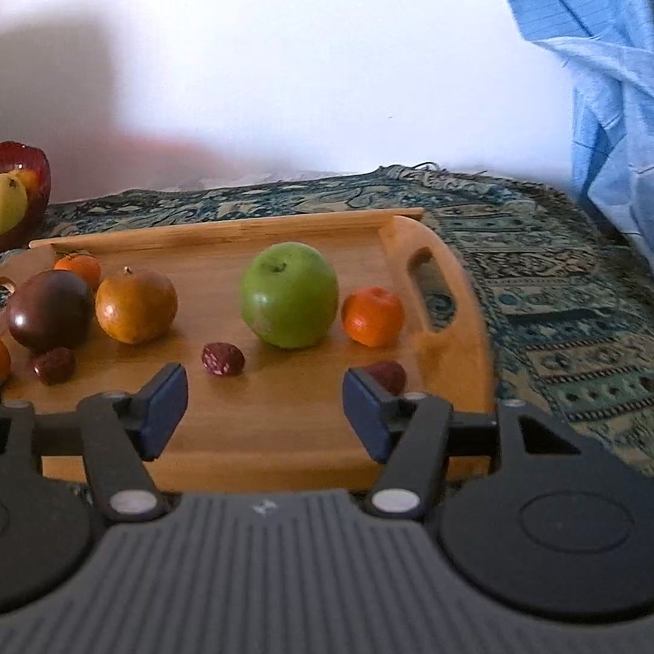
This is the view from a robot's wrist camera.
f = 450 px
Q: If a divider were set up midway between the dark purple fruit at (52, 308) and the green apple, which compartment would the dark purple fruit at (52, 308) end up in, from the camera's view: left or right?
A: Left
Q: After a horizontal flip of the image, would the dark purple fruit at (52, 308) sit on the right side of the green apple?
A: Yes
